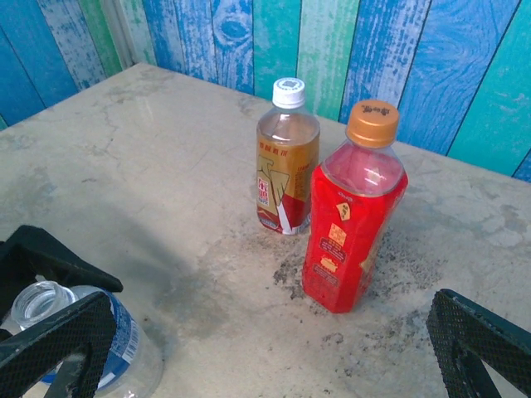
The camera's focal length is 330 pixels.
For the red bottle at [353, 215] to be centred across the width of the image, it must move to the left.
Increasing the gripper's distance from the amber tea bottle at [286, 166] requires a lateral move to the left.
